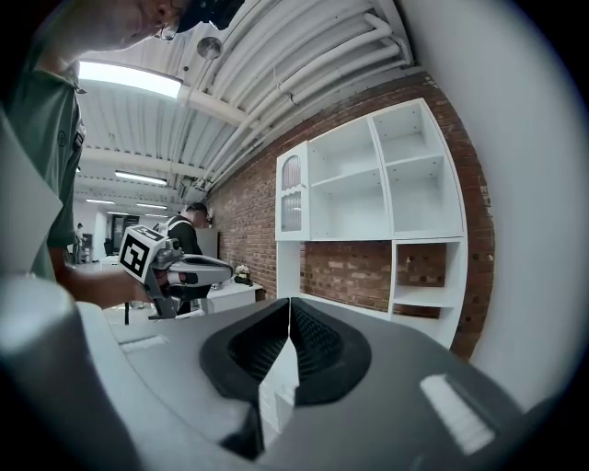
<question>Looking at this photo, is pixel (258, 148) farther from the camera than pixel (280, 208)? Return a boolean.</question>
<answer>True</answer>
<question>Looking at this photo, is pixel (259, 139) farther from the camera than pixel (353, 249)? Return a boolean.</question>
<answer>True</answer>
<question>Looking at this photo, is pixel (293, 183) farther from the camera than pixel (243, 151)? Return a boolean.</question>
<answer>False</answer>
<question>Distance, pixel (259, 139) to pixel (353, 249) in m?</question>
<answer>1.82 m.</answer>
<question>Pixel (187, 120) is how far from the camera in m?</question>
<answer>1.48 m.</answer>
